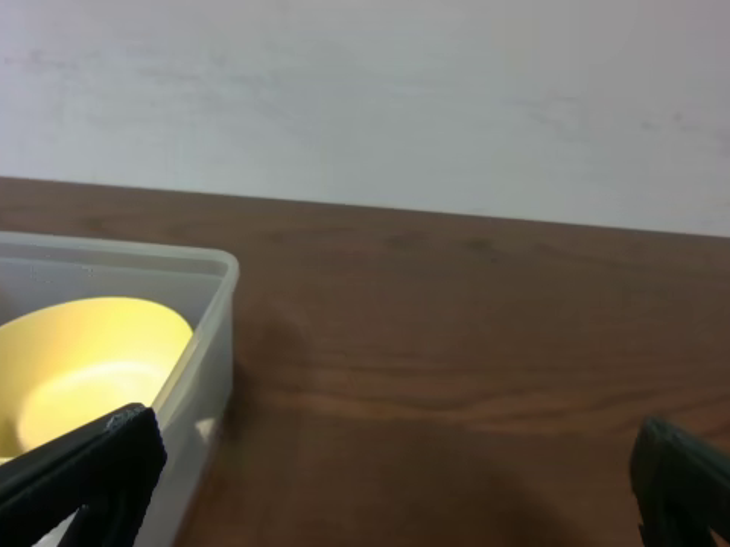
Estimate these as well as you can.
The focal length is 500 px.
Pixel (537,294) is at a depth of four hundred sixty-two millimetres.
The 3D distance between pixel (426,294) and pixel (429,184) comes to one hundred ninety-one millimetres.
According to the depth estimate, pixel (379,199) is six hundred nine millimetres from the camera.
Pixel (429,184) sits five hundred ninety-five millimetres from the camera.
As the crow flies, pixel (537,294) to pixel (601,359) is ninety-six millimetres.
